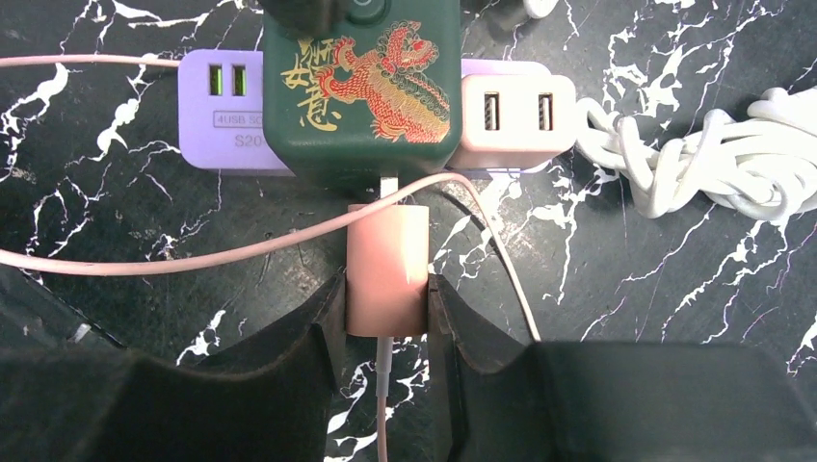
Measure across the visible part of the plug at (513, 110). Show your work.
True span ≈ 3.2 cm
Endpoints: (513, 75), (513, 167)
Span in pixels = 167 - 75 = 92 px
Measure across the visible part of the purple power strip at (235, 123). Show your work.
True span ≈ 4.8 cm
Endpoints: (235, 51), (235, 174)
Span in pixels = 174 - 51 = 123 px
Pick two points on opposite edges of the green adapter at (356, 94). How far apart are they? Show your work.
True span ≈ 5.4 cm
Endpoints: (263, 94), (460, 94)
Span in pixels = 460 - 263 = 197 px
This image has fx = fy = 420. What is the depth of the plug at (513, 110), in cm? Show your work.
Distance = focal length * true span / span in pixels = 420 * 3.2 / 92 = 14.6 cm
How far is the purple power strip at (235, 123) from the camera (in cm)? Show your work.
Distance = focal length * true span / span in pixels = 420 * 4.8 / 123 = 16.4 cm
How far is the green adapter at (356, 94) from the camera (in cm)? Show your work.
Distance = focal length * true span / span in pixels = 420 * 5.4 / 197 = 11.5 cm
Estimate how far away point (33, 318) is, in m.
0.202
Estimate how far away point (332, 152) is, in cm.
11.5
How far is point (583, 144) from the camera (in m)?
0.200
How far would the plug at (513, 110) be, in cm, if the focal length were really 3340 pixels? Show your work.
Distance = focal length * true span / span in pixels = 3340 * 3.2 / 92 = 116.2 cm
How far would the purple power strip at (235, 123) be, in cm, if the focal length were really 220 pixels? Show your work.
Distance = focal length * true span / span in pixels = 220 * 4.8 / 123 = 8.6 cm
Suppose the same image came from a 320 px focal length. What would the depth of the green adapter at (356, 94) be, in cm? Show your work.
Distance = focal length * true span / span in pixels = 320 * 5.4 / 197 = 8.8 cm
